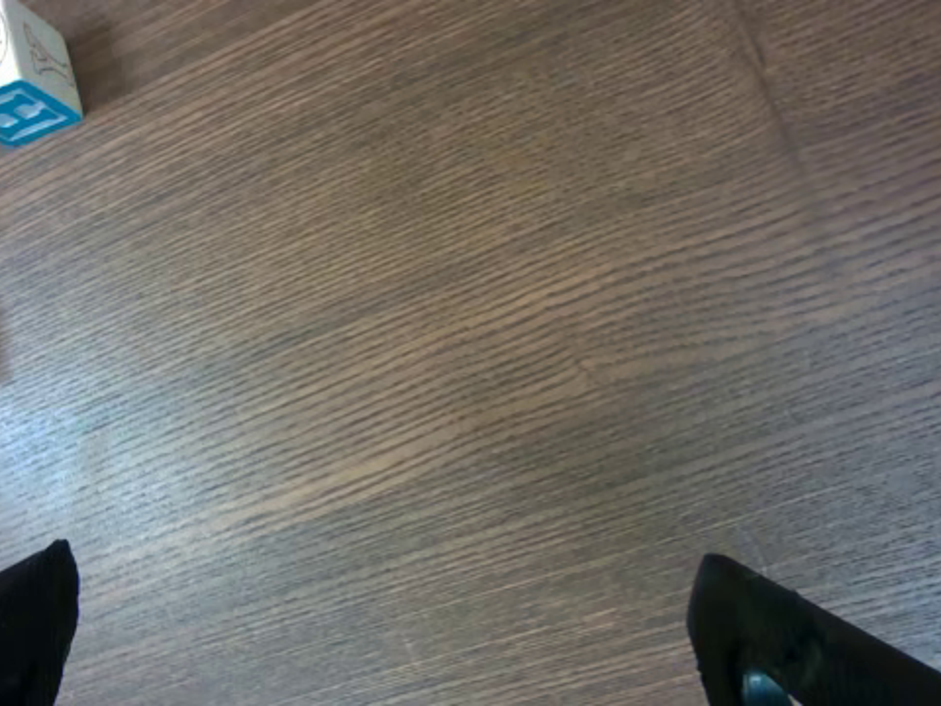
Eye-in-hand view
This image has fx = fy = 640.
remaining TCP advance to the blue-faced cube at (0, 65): 13.4 cm.
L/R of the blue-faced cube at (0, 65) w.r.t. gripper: Left.
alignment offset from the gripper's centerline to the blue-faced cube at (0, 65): Left by 11.5 cm; up by 7.0 cm.
